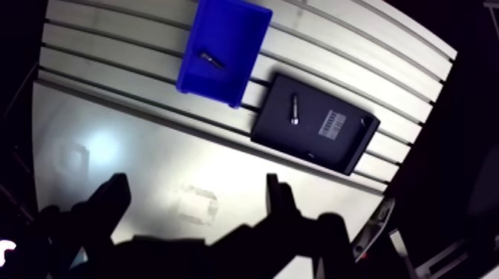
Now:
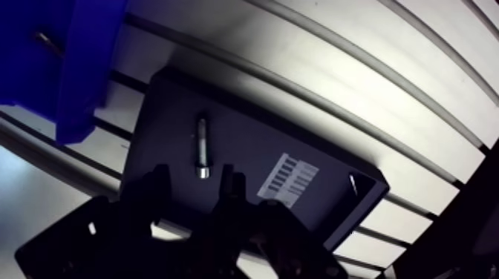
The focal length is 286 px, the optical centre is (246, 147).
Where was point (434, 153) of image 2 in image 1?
[402, 106]
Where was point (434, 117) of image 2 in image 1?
[398, 88]
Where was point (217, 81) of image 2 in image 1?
[299, 78]
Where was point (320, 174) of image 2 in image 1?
[347, 119]
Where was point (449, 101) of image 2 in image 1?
[405, 79]
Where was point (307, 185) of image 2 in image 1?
[342, 126]
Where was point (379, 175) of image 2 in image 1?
[374, 117]
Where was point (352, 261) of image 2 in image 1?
[369, 177]
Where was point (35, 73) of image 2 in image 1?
[197, 75]
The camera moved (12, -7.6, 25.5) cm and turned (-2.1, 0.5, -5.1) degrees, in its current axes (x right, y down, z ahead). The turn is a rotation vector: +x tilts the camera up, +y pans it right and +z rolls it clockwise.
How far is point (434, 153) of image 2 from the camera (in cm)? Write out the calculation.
Match in image 1: (402, 106)
Lens distortion: too large to triangulate
Estimated depth ≈ 23.5 cm
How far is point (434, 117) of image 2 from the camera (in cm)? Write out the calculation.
Match in image 1: (398, 88)
Lens distortion: too large to triangulate
Estimated depth ≈ 21.8 cm
